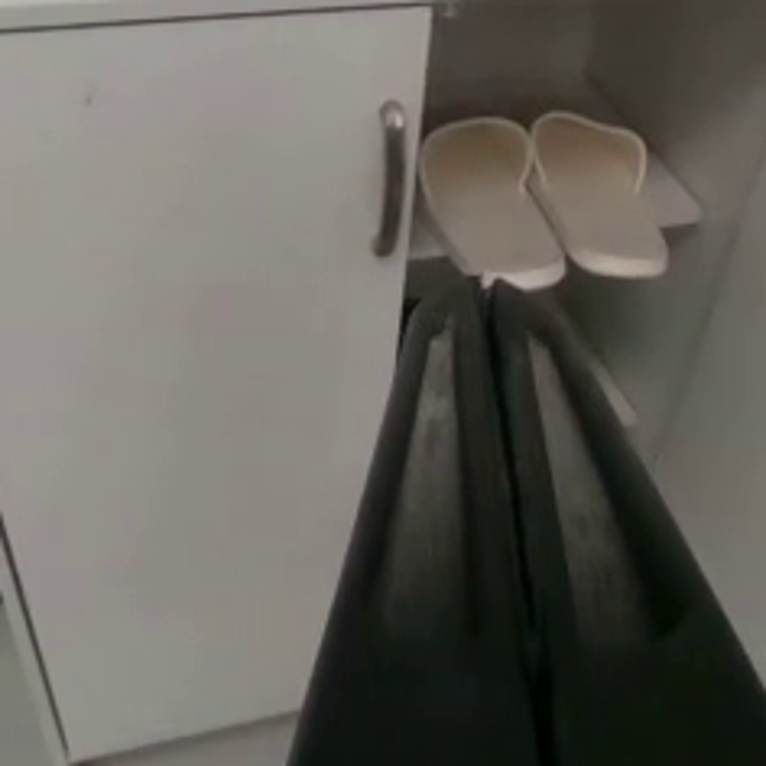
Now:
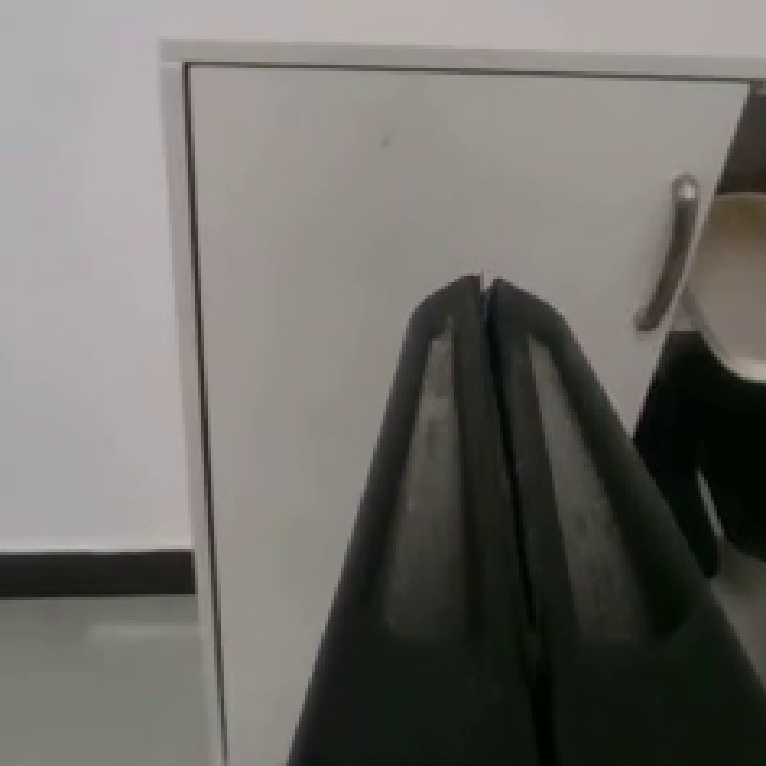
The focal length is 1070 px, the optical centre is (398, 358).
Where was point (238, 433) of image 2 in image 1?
[1, 412]
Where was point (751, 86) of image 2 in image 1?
[434, 9]
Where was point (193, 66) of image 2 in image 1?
out of view
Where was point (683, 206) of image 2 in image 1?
[393, 132]
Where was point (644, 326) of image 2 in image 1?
[381, 251]
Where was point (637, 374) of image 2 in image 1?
[388, 297]
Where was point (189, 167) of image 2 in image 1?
out of view
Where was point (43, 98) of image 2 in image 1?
out of view
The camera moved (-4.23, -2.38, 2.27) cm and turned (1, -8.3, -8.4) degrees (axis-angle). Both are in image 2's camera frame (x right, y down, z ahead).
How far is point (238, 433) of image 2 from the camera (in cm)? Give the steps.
Match in image 1: (1, 412)
Lens distortion: small
Without the rotation = (1, 412) rotated by (-1, 8.3, 8.4) degrees = (164, 383)
Disparity in x = 164 - 238 = -74 px
Pixels from centre = 164 - 398 = -234 px
Depth = (focal length * move right - pixels from centre * move ahead) / disparity = (1070 * (-4.23) - (-234) * 2.27) / (-74) = (-4526.1 - (-531.18)) / (-74) = -3994.92 / (-74) = 54.0 cm
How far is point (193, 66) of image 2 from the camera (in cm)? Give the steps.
Match in image 1: out of view, so can't triangulate
Depth: about 40.0 cm
